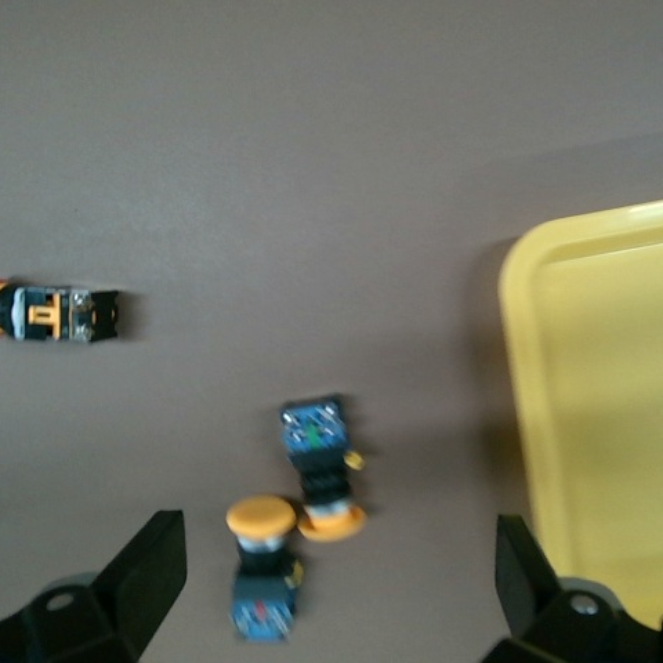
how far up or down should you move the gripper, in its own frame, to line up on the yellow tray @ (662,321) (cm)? Up: 4.9 cm.
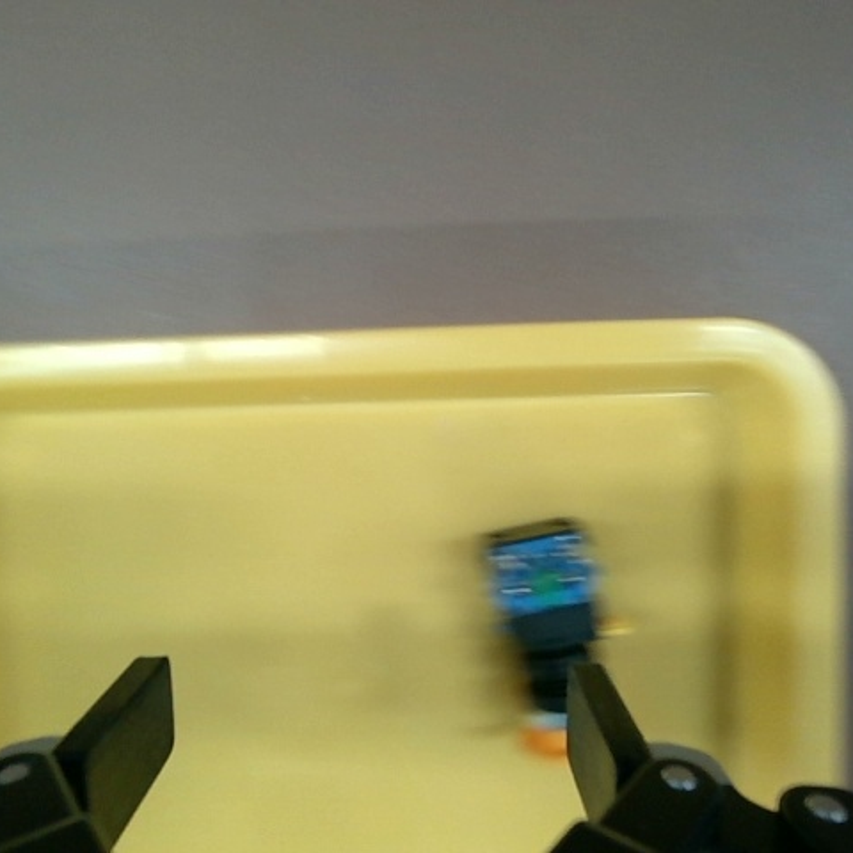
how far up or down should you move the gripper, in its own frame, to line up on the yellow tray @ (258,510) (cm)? Up: 1.8 cm.
